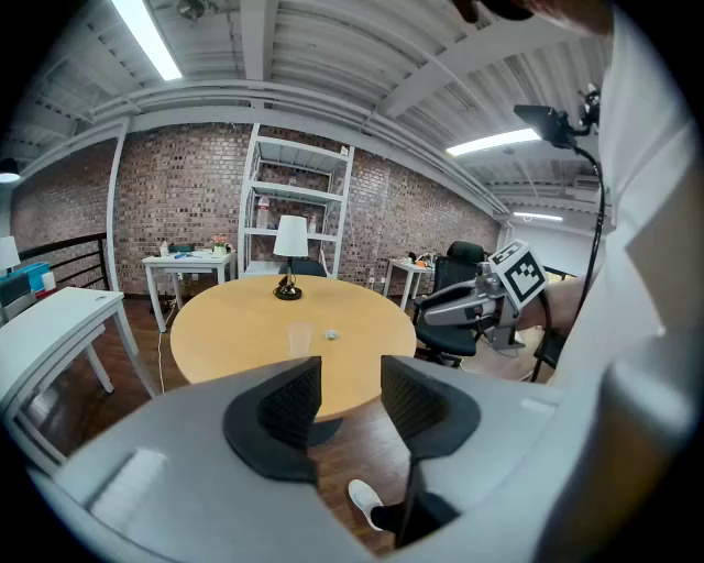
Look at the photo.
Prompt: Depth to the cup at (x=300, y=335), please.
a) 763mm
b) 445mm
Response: b

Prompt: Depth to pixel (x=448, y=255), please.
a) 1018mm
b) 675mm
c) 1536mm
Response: c

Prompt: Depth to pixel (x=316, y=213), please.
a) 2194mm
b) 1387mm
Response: a

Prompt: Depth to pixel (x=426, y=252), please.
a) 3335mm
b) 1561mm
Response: a

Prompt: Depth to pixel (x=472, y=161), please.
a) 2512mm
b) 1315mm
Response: a

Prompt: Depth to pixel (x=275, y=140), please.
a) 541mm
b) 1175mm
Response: b

